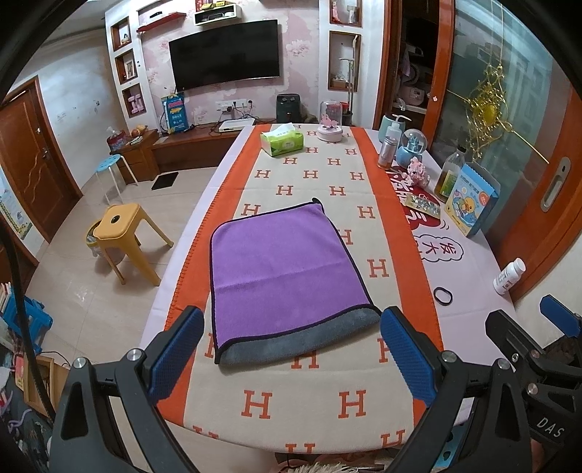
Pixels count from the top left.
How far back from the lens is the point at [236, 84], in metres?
1.771 m
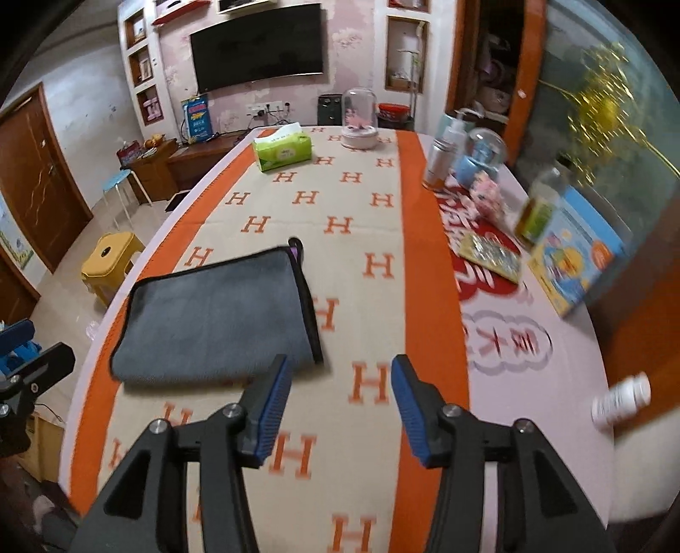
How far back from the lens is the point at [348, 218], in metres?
0.442 m
